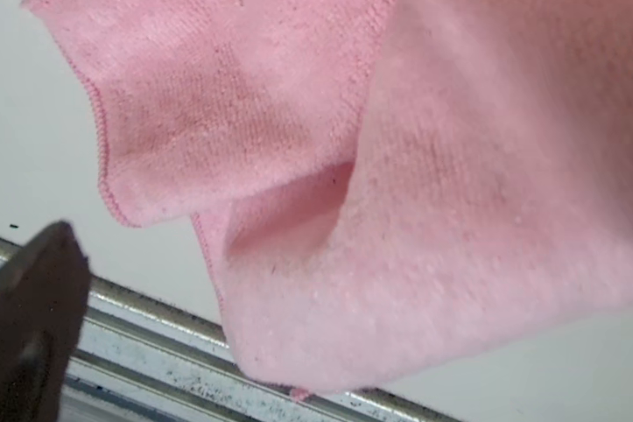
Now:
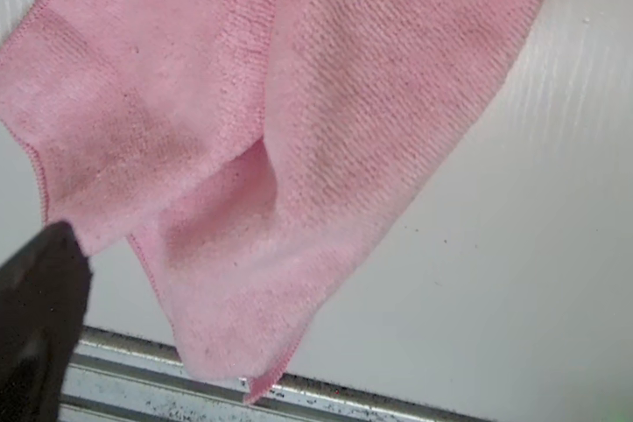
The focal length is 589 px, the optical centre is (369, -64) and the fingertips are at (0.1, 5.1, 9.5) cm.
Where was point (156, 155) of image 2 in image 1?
[248, 133]
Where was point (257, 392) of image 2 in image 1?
[304, 395]
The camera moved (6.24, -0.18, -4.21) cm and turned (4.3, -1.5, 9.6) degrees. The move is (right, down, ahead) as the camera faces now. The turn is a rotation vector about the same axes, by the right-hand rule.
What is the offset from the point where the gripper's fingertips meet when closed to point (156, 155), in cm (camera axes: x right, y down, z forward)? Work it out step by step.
Match in image 1: (248, 133)
Lens distortion: small
Without the rotation = (248, 133) rotated by (-4.3, 1.5, -9.6) degrees = (300, 199)
Parallax in x = 300 - 156 = 144 px
Pixels from centre = 300 - 369 = -69 px
Depth = (focal length * move right - pixels from centre * move ahead) / parallax = (589 * 6.24 - (-69) * (-4.21)) / 144 = (3675.36 - 290.49) / 144 = 3384.87 / 144 = 23.5 cm
Right of the camera ≈ -8.5 cm
Down from the camera ≈ 8.2 cm
Offset = (right, down, depth) - fingertips = (-8.5, 8.2, 23.5) - (0.1, 5.1, 9.5) = (-8.6, 3.1, 14.0) cm
Between the fingers? no
